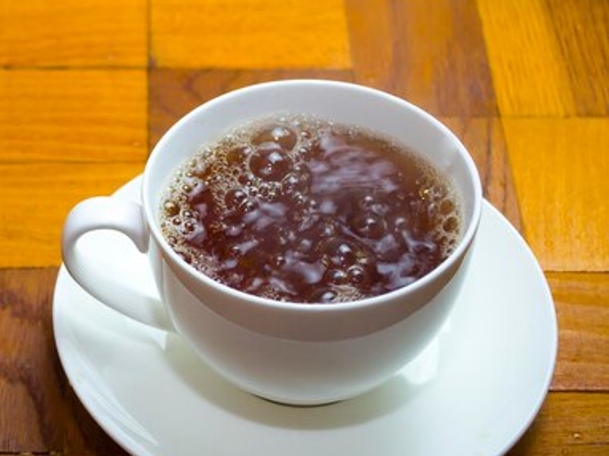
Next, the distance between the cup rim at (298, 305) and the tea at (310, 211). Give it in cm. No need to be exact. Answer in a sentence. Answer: A straight line from the cup rim at (298, 305) to the tea at (310, 211) would be 5 centimeters long.
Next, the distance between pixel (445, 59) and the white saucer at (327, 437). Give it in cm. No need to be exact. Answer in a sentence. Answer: A straight line from pixel (445, 59) to the white saucer at (327, 437) would be 21 centimeters long.
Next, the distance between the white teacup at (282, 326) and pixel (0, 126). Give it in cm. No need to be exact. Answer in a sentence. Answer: A straight line from the white teacup at (282, 326) to pixel (0, 126) would be 20 centimeters long.
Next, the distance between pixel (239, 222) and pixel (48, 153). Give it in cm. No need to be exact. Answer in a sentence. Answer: A straight line from pixel (239, 222) to pixel (48, 153) would be 15 centimeters long.
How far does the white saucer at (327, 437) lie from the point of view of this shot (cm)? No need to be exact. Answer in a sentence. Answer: The white saucer at (327, 437) lies at roughly 46 centimeters from the camera.
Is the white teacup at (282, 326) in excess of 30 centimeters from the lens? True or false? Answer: true
